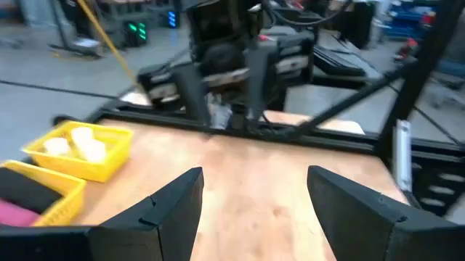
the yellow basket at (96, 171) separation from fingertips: 411 mm
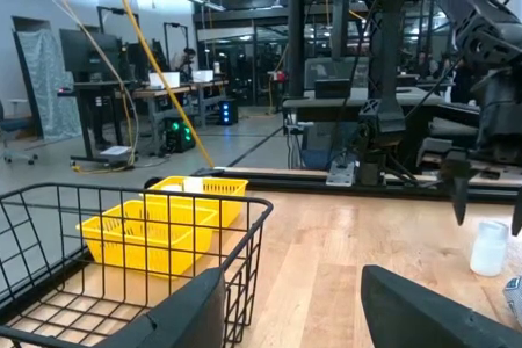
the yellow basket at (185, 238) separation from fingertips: 374 mm
